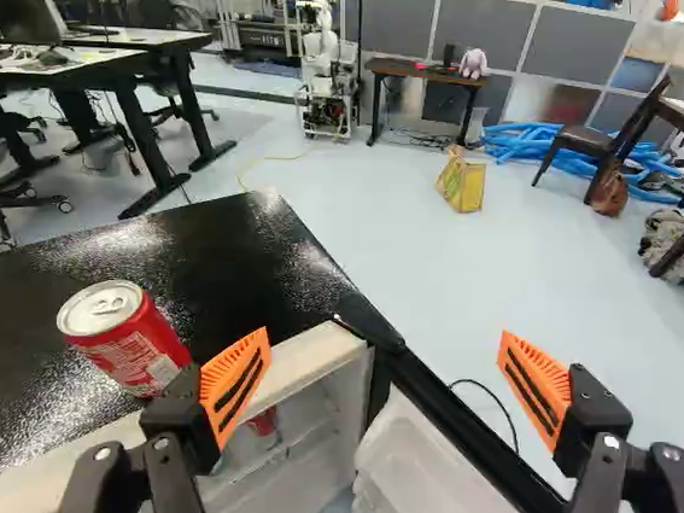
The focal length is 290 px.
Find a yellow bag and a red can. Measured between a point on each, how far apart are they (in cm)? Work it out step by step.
Yellow bag: pixel (460, 184), depth ~ 204.4 cm
Red can: pixel (111, 320), depth ~ 20.7 cm
Gap in the image plane ~ 100.0 cm
Depth gap = 204.4 - 20.7 = 183.7 cm
Straight-line distance = sqrt(gap in the image plane**2 + depth gap**2) = sqrt(100.0**2 + 183.7**2) = 209.2 cm
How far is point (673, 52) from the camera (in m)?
2.544
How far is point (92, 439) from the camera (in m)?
0.240
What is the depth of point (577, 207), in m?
2.351
